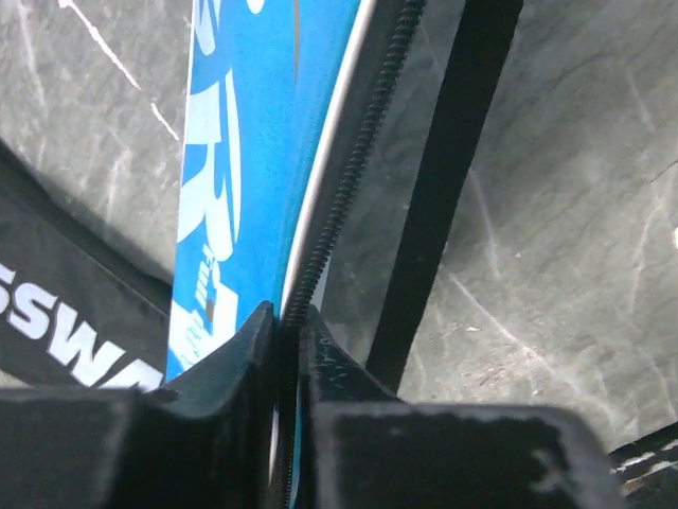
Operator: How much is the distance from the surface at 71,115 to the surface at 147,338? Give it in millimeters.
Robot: 165 millimeters
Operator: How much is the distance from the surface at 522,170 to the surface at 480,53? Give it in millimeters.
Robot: 60 millimeters
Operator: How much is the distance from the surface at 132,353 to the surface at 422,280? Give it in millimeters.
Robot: 193 millimeters
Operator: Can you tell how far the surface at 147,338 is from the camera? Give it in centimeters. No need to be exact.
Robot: 29 centimeters
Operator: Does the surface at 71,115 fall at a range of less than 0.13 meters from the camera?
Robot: no
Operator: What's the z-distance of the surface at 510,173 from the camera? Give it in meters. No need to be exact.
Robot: 0.23 meters
